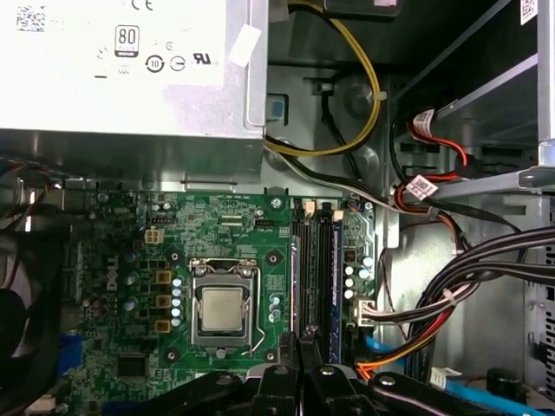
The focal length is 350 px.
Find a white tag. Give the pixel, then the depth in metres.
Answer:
[421,187], 0.201 metres

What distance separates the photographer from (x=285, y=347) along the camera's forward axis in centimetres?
13.3

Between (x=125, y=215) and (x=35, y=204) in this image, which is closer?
(x=35, y=204)

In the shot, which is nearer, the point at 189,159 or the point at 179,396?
the point at 179,396

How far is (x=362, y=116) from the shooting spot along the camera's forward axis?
0.935 ft

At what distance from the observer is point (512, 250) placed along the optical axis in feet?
0.664

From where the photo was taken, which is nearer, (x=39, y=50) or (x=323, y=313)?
(x=39, y=50)

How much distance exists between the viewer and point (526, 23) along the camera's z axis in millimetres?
146

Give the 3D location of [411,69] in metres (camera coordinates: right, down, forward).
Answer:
(0.109, -0.116, 0.275)

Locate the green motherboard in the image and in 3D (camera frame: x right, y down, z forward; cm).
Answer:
(261,234), at (-1.1, 1.7, 26.7)

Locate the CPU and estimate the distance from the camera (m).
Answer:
[223,308], 0.257 m

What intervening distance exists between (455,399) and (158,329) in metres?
0.213

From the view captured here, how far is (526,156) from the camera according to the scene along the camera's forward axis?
28.5 cm

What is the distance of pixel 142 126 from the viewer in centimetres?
12.4

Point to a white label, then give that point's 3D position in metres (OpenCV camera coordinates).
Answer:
(157, 43), at (-0.043, -0.062, 0.125)

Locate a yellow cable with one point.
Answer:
(375, 106)

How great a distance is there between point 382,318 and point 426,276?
8.2cm

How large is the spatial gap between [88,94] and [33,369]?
158mm

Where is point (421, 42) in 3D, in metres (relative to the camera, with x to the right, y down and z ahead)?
(0.098, -0.116, 0.231)

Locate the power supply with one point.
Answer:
[114, 87]

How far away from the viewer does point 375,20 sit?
136 mm

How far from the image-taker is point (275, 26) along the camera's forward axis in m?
0.224

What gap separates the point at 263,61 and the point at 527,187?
0.119 m
